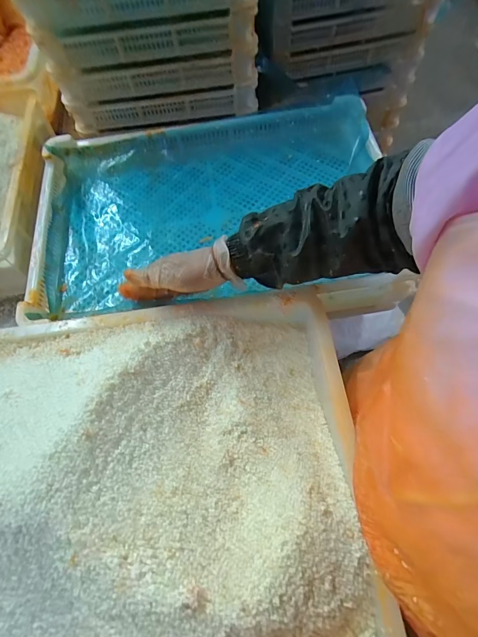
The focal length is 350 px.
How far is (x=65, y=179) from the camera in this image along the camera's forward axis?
2.286 feet

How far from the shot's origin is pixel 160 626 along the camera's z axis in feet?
1.00

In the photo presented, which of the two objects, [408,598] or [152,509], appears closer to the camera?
[408,598]

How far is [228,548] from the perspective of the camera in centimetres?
35.6

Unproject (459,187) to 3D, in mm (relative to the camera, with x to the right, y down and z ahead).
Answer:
(151, -90, 242)

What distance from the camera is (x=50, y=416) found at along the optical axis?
1.276ft

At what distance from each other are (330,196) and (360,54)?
0.65 meters

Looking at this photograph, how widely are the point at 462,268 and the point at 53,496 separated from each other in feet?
1.28

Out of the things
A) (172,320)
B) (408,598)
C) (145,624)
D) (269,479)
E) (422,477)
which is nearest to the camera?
(422,477)

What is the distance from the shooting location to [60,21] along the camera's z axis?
2.391 feet

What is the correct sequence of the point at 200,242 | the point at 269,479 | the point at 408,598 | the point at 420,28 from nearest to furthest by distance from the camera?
the point at 408,598, the point at 269,479, the point at 200,242, the point at 420,28

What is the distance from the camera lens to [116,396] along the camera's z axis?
0.41 m

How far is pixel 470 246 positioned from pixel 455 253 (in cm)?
1.4

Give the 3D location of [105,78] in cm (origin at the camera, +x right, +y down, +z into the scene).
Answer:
(-28.1, -50.5, 74.4)

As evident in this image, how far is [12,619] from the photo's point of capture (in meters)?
0.32

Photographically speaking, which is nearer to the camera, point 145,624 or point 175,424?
point 145,624

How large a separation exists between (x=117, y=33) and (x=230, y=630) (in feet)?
3.04

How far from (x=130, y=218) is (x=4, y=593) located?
21.49 inches

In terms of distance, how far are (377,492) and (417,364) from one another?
106 millimetres

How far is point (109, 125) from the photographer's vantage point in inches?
32.05

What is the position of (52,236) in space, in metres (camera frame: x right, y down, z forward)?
(-0.337, -0.149, 0.640)

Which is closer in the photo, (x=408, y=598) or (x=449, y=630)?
(x=449, y=630)

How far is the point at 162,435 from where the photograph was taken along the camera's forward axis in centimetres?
41.7
